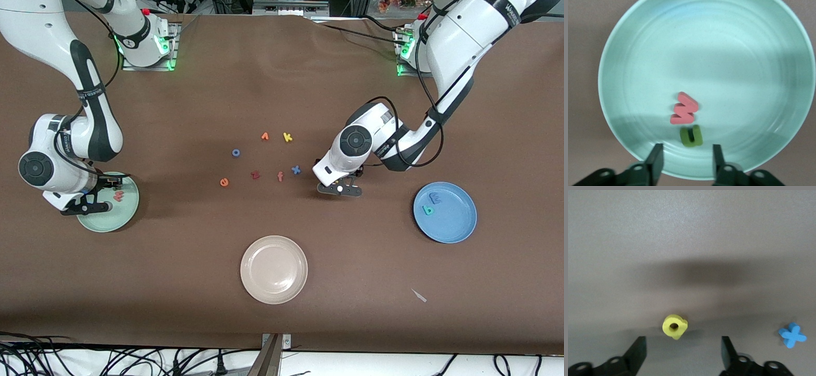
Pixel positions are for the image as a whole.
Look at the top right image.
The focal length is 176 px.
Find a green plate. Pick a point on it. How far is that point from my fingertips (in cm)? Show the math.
Where the fingertips would meet: pixel (688, 154), depth ~ 16.4 cm
Green plate: pixel (771, 49), depth ~ 16.5 cm
Ahead = object depth - fingertip depth = 16.5 - 16.4 = 0.1 cm
Right of the fingertips ~ 7.9 cm
Down from the fingertips ~ -9.9 cm
Distance = sqrt(ahead**2 + right**2 + down**2) = sqrt(0.1**2 + 7.9**2 + (-9.9)**2) = 12.7 cm
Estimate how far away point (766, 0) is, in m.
0.14
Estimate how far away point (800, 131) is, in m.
0.21
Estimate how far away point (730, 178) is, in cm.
10.6
